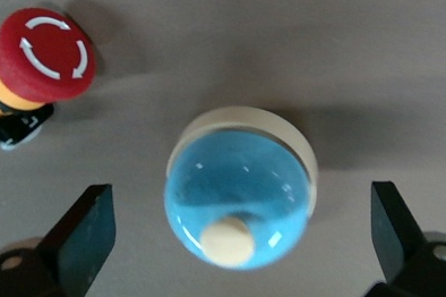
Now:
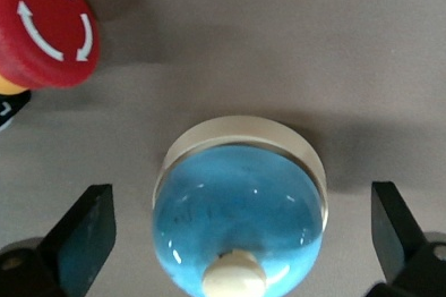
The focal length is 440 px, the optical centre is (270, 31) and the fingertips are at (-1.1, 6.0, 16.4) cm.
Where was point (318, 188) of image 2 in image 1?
[303, 165]
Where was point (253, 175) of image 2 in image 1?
[243, 155]
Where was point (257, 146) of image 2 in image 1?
[245, 131]
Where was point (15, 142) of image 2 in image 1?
[49, 148]
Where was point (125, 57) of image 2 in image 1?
[121, 70]
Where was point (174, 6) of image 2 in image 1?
[161, 24]
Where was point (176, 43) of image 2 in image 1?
[166, 54]
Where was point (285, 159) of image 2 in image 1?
[271, 141]
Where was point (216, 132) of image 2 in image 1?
[210, 121]
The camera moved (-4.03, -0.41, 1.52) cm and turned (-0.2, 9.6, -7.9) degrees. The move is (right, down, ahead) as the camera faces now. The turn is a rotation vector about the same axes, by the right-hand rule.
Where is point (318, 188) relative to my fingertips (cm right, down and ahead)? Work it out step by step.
Match in image 1: (303, 165)
Lens distortion: small
Corrected for the turn = (303, 165) rotated by (0.2, -9.6, 7.9) degrees = (211, 162)
Parallax in x = 211 - 318 = -107 px
Pixels from centre = 211 - 270 = -59 px
Depth = (focal length * move right - pixels from centre * move ahead) / parallax = (440 * (-4.03) - (-59) * 1.52) / (-107) = (-1773.2 - (-89.68)) / (-107) = -1683.52 / (-107) = 15.7 cm
Right of the camera = (x - centre x) * depth / focal length = (318 - 270) * 15.7 / 440 = 1.7 cm
Down from the camera = (y - centre y) * depth / focal length = (188 - 31) * 15.7 / 440 = 5.6 cm
Offset = (right, down, depth) - fingertips = (1.7, 5.6, 15.7) - (-1.1, 6.0, 16.4) = (2.8, -0.4, -0.7) cm
Between the fingers? maybe
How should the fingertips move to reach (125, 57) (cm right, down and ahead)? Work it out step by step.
Match in image 1: (121, 70)
Lens distortion: small
Corrected for the turn = (121, 70) rotated by (0.2, -9.6, 7.9) degrees = (29, 44)
Parallax in x = 29 - 125 = -96 px
Pixels from centre = 29 - 270 = -241 px
Depth = (focal length * move right - pixels from centre * move ahead) / parallax = (440 * (-4.03) - (-241) * 1.52) / (-96) = (-1773.2 - (-366.32)) / (-96) = -1406.88 / (-96) = 14.7 cm
Right of the camera = (x - centre x) * depth / focal length = (125 - 270) * 14.7 / 440 = -4.8 cm
Down from the camera = (y - centre y) * depth / focal length = (57 - 31) * 14.7 / 440 = 0.9 cm
Offset = (right, down, depth) - fingertips = (-4.8, 0.9, 14.7) - (-1.1, 6.0, 16.4) = (-3.7, -5.1, -1.7) cm
Between the fingers? no
